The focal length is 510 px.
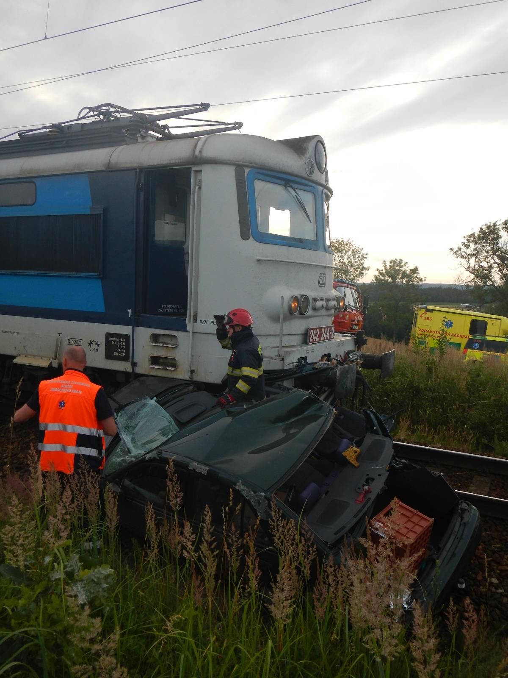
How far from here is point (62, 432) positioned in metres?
3.89

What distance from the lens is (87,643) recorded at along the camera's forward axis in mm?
2020

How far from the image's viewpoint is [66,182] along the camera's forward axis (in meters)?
6.47

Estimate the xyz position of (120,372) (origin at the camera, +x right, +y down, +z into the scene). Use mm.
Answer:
(-1666, 414, 6359)

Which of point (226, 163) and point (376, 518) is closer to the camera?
point (376, 518)

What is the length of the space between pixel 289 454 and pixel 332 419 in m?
0.69

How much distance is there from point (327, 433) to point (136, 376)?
2788mm

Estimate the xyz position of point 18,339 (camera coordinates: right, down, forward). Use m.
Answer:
(-3.18, 0.00, 6.88)

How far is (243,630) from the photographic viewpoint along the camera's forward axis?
233 centimetres

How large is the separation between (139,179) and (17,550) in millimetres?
4515

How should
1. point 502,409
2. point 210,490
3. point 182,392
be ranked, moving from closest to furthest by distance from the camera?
point 210,490 → point 182,392 → point 502,409

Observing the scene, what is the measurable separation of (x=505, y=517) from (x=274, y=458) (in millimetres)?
2951

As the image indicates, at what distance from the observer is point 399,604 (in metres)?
2.09

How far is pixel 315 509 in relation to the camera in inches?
146

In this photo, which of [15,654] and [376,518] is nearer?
[15,654]

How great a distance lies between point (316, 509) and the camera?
3.71 meters

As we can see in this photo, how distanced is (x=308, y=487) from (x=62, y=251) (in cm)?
453

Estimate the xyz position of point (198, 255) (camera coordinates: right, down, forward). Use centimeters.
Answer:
(-62, -93, 568)

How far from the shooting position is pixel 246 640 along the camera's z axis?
2309 millimetres

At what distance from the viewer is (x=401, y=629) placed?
2121 millimetres

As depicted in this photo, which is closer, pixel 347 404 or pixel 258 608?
pixel 258 608

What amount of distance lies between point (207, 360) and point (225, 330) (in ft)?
1.75

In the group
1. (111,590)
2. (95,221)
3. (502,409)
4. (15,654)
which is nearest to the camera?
(15,654)
